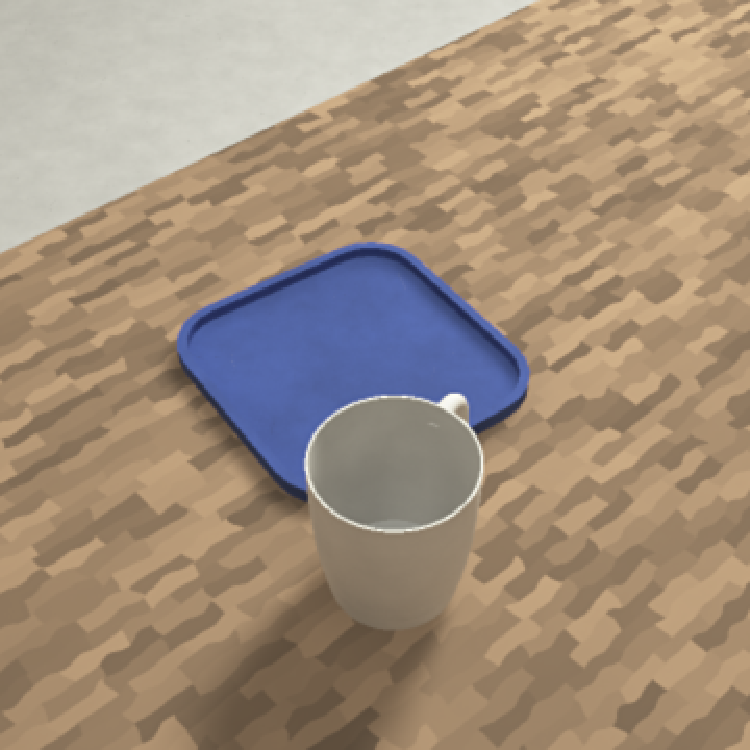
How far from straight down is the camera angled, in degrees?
44 deg.
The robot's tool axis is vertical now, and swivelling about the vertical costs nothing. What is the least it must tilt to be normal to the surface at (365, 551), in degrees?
89 deg.
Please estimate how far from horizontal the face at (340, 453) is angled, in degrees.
88 deg.
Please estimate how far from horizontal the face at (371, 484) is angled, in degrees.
83 deg.
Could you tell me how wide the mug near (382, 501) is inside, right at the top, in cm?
8.1cm.
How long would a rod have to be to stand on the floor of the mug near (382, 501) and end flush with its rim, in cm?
9.0cm.
